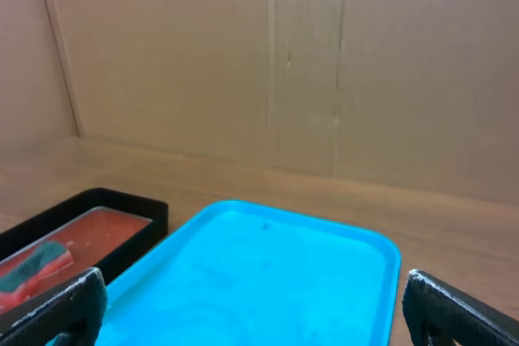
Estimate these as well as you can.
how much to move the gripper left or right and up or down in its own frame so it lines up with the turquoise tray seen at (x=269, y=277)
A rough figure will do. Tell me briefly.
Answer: You'd move 1in right and 8in down.
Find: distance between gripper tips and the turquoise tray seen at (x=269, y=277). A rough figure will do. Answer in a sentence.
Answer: The turquoise tray seen at (x=269, y=277) sits 12in from the gripper's fingertips.
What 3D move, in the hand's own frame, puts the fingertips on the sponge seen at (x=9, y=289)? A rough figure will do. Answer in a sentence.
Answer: To land the fingertips on the sponge seen at (x=9, y=289), translate the gripper 11in left, 8in down and 8in forward.
